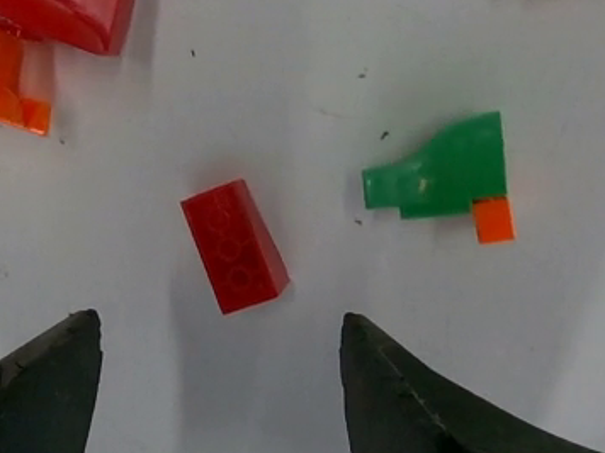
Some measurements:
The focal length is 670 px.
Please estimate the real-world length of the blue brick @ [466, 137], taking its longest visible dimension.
Not in this picture.
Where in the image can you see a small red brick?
[235, 245]
